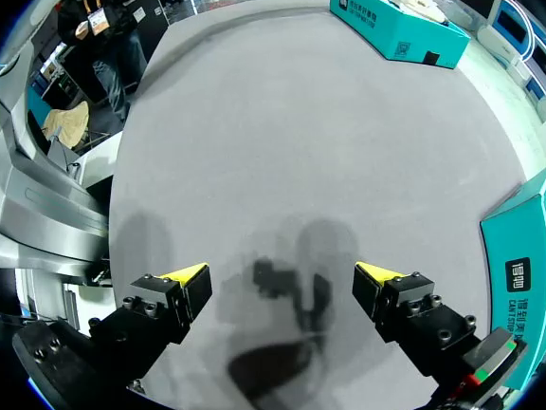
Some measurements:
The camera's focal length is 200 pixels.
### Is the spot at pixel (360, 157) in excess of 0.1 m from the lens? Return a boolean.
true

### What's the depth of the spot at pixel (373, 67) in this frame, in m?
about 0.312 m

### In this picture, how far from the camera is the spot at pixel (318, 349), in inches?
about 7.4 in

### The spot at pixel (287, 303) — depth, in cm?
about 21.1 cm

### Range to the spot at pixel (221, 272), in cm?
about 22.9 cm

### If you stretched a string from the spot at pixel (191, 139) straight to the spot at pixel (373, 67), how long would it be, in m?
about 0.388 m

